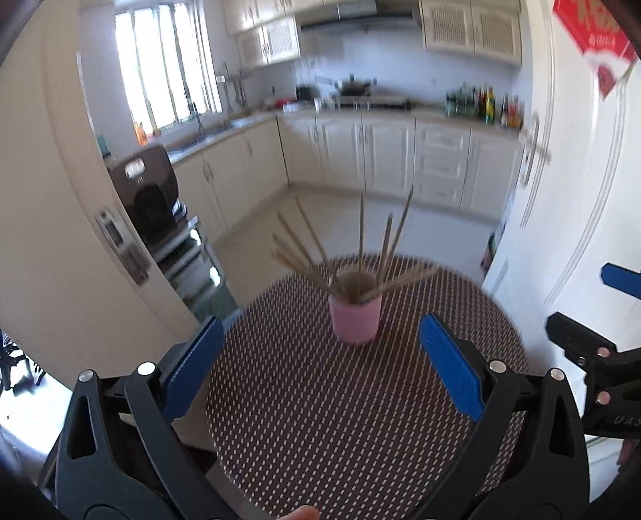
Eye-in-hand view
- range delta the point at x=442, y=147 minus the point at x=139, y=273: 3.8 ft
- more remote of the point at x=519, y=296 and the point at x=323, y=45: The point at x=323, y=45
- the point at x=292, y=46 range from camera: 5.4 ft
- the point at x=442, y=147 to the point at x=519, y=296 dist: 4.1 ft
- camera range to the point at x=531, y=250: 1.7 ft
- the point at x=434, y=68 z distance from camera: 4.9 ft
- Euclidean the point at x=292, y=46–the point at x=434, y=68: 4.1 ft
